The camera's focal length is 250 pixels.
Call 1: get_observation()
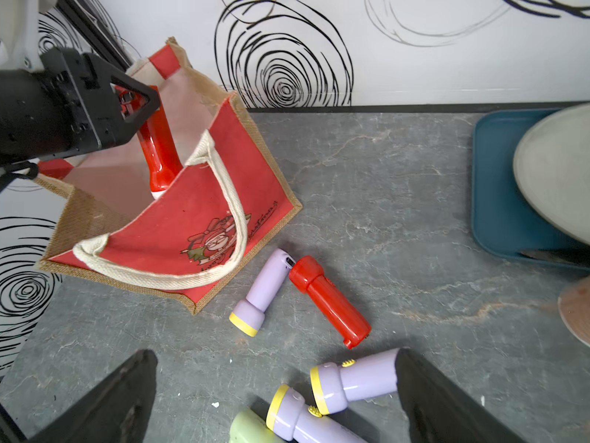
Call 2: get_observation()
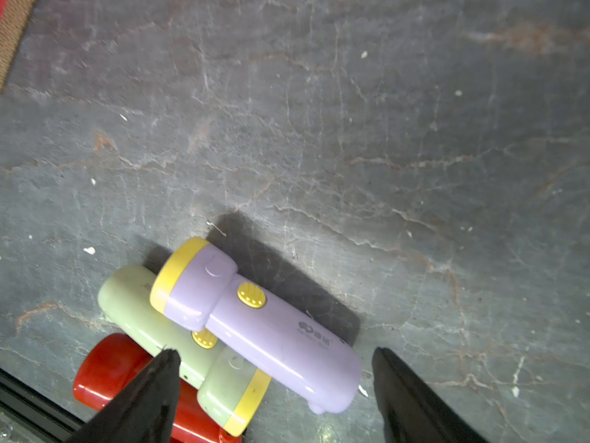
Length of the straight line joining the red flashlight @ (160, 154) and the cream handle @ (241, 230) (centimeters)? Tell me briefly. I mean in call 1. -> 12.6 centimeters or so.
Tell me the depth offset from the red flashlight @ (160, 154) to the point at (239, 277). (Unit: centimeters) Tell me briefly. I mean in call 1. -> 13.8 centimeters behind.
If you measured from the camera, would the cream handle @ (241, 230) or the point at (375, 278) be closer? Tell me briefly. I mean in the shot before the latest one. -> The cream handle @ (241, 230), I think.
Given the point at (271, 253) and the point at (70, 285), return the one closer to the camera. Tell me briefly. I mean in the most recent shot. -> That would be the point at (271, 253).
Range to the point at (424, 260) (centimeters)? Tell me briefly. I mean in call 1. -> Estimated at 35.0 centimeters.
